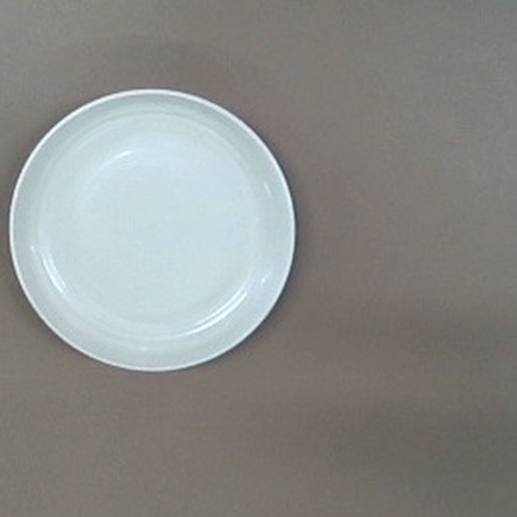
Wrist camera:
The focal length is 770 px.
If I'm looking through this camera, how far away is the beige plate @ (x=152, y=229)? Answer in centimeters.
Somewhere near 55.6 centimeters.
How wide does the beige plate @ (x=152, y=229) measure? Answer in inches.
About 7.8 inches.
